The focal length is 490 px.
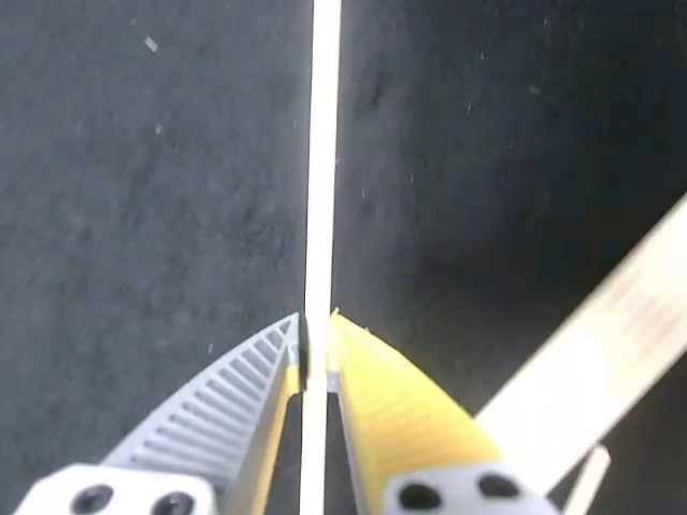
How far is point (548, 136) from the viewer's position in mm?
176

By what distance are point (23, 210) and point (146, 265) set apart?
0.047 m

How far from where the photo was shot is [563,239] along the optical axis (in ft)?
0.598

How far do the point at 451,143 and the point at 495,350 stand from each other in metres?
0.080

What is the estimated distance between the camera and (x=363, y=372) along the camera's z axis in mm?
112

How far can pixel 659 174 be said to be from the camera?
0.585 ft

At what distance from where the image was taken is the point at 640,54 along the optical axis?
0.562 ft

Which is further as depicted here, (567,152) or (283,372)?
(567,152)

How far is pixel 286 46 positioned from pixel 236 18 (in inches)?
0.74

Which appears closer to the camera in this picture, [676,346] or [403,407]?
[403,407]

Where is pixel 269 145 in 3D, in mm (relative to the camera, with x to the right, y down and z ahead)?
(-26, -40, 173)

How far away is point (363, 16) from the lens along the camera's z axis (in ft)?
0.546

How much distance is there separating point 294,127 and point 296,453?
12.3 centimetres

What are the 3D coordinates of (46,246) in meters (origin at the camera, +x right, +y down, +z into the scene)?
(-0.107, -0.004, 0.176)

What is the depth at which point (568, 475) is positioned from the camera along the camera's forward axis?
0.199 metres

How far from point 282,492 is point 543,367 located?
112mm

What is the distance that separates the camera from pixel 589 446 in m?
0.194

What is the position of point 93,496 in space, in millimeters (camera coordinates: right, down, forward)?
(-36, 35, 71)

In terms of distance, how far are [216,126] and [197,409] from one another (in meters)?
0.109

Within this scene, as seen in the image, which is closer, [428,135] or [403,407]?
[403,407]

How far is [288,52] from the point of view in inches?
6.60
